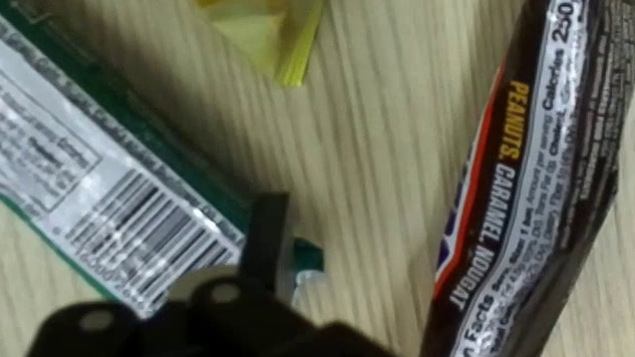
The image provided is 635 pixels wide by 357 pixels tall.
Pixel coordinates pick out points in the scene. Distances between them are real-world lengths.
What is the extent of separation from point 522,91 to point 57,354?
0.109 meters

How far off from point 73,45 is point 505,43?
10.5 cm

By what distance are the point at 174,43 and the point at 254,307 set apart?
0.305 ft

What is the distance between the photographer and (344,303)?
0.202m

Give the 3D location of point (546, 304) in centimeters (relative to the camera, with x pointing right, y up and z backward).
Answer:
(5.5, -3.0, -17.6)

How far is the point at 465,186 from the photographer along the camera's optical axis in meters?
0.175

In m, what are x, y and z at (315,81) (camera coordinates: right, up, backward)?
(0.000, 0.025, -0.187)

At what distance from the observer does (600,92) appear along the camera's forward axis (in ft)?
0.524

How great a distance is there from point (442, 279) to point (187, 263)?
6.2 centimetres

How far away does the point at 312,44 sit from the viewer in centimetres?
17.7

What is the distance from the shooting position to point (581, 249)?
0.573ft

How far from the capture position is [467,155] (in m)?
0.191

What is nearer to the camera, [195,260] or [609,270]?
[195,260]

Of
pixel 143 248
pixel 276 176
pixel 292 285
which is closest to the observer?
pixel 292 285

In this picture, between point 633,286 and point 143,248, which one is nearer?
point 143,248

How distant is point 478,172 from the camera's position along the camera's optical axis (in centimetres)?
17.1

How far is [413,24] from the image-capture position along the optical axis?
7.20 inches
